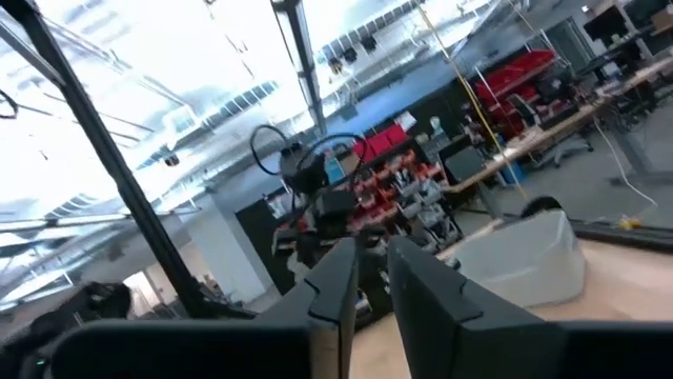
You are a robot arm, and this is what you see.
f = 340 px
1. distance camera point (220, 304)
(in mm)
~751mm
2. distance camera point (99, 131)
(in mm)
~715mm
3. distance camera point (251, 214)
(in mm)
~4404mm
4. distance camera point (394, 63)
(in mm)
~4628mm
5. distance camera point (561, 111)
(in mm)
~2452mm
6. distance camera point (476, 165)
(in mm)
~2266mm
